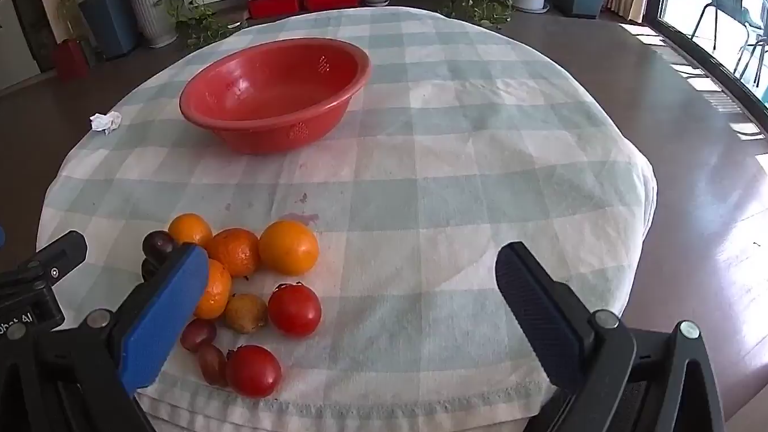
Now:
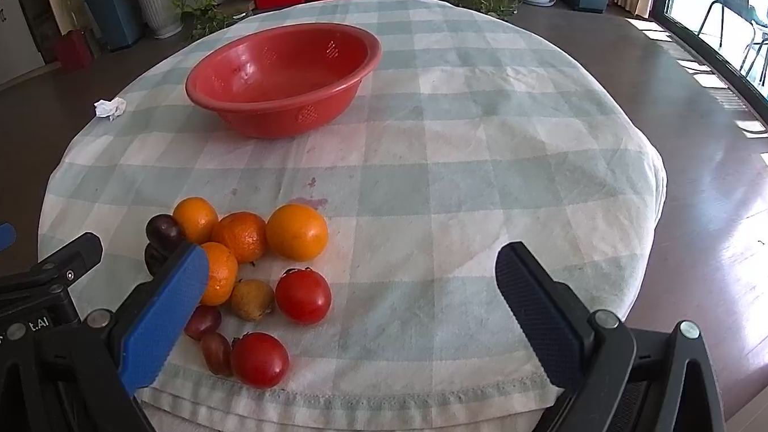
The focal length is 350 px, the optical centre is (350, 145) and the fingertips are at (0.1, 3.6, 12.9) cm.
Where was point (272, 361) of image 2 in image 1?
[265, 372]
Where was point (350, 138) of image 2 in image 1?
[341, 153]
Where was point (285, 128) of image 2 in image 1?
[277, 144]
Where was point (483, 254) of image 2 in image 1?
[471, 268]
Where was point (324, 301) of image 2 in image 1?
[315, 315]
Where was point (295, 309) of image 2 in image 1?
[287, 323]
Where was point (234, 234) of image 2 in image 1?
[227, 250]
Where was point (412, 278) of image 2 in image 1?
[401, 291]
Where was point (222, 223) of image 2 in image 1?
[216, 239]
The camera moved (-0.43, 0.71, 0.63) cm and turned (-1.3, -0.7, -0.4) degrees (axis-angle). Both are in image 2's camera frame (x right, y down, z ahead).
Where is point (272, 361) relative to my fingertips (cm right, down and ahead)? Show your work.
Same point in image 1: (265, 372)
Lens distortion: too large to triangulate
Depth by eye: about 14.9 cm
Right of the camera: about -4.0 cm
Down from the camera: about 10.9 cm
From the fingertips = (right, down, depth) - fingertips = (-4.0, 10.9, 14.9) - (0.1, 3.6, 12.9) = (-4.1, 7.3, 2.0) cm
Between the fingers? no
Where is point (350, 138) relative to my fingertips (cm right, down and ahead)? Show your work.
Same point in image 1: (341, 153)
Lens distortion: small
Corrected for the turn = (341, 153) rotated by (1.3, 0.7, 0.4) degrees = (345, 145)
Parallax in y = 145 - 138 = 7 px, too small to triangulate
Depth by eye: about 31.7 cm
Right of the camera = (x - centre x) * depth / focal length = (350 - 350) * 31.7 / 350 = 0.0 cm
Down from the camera = (y - centre y) * depth / focal length = (138 - 145) * 31.7 / 350 = -0.6 cm
From the fingertips = (right, down, depth) - fingertips = (0.0, -0.6, 31.7) - (0.1, 3.6, 12.9) = (-0.1, -4.2, 18.8) cm
Between the fingers? no
